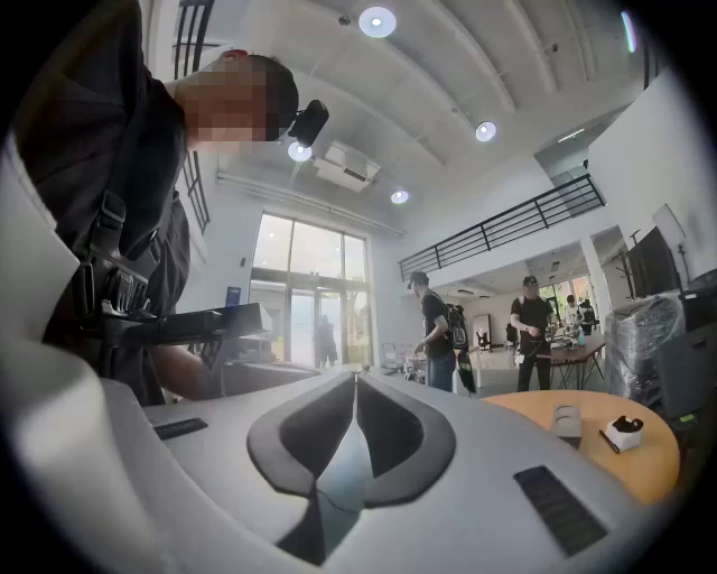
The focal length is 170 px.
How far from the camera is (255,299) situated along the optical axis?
3.80 meters

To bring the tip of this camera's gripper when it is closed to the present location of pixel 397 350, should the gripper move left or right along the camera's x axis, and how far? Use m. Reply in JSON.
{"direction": "right", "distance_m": 1.275}

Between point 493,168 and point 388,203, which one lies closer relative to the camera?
point 493,168

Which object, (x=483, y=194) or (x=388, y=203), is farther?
(x=388, y=203)

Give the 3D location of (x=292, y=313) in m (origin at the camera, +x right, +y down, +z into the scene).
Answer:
(-1.771, 0.761, 4.307)

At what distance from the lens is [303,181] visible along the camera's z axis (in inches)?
180.28

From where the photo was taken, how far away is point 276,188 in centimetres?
398.7

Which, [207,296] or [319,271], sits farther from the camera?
[319,271]

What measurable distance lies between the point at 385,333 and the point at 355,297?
1529 millimetres

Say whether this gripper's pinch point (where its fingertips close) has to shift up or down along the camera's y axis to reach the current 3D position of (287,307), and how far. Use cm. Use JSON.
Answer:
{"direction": "down", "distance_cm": 55.0}

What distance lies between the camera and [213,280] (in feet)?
9.88

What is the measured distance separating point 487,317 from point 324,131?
895.3 centimetres

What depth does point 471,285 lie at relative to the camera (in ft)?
16.88

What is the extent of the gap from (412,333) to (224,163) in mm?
7813

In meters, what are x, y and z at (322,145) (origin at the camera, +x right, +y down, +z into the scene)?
(-1.014, -3.827, 3.784)

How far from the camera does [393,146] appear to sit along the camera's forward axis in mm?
4003

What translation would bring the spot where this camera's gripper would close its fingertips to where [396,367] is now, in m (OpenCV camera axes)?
(1.164, 2.529, 4.815)

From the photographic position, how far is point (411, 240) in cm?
605.1

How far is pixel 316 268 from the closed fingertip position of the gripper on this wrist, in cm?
503.6

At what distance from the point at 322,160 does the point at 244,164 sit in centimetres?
226.9

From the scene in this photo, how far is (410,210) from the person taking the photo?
6210 millimetres

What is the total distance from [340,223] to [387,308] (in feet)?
10.73

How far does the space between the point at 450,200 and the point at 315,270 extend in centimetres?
497.5

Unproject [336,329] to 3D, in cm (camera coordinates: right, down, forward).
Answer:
(-67.2, 132.0, 492.0)

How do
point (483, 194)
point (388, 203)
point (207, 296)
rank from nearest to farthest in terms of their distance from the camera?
1. point (207, 296)
2. point (483, 194)
3. point (388, 203)

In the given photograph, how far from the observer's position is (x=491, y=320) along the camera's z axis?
20.243 feet

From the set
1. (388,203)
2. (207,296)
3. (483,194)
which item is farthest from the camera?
(388,203)
